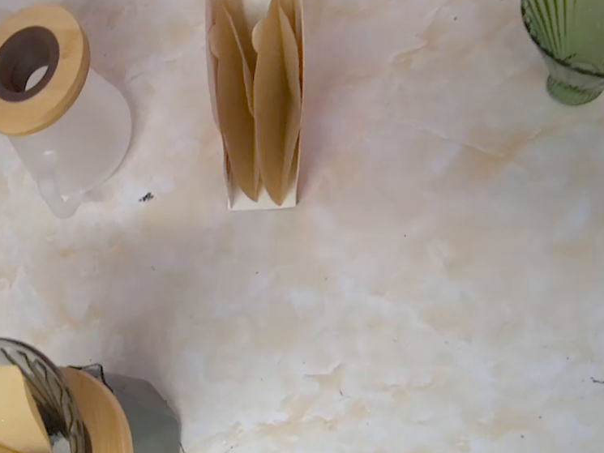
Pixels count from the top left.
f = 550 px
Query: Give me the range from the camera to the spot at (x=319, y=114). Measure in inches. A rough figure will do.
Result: Maybe 18 in.
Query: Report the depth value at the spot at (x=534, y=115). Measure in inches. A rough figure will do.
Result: It's 17 in away.
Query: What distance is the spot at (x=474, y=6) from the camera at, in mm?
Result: 463 mm from the camera.
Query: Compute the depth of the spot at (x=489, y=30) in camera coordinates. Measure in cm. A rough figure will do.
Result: 46 cm from the camera.
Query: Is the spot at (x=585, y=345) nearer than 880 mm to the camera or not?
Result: yes
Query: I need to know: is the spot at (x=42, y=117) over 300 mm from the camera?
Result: yes
